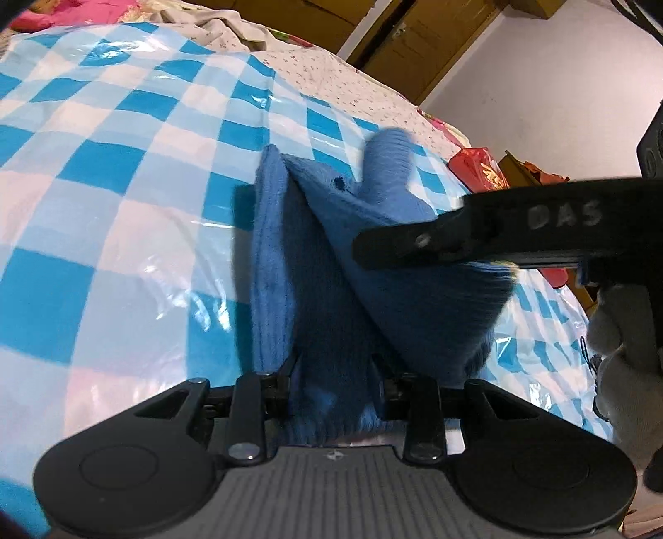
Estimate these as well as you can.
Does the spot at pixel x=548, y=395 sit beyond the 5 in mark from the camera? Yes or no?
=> yes
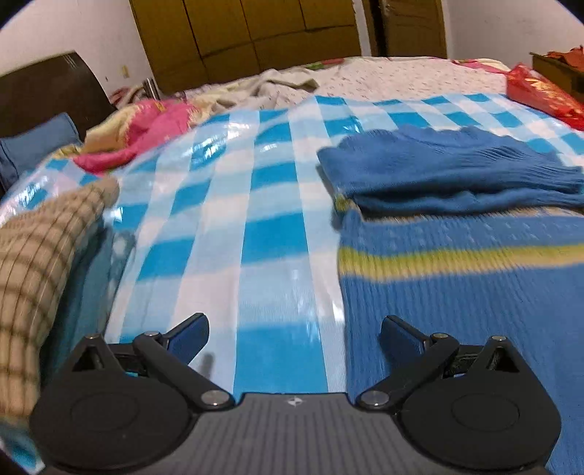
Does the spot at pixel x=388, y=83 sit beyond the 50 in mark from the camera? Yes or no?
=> no
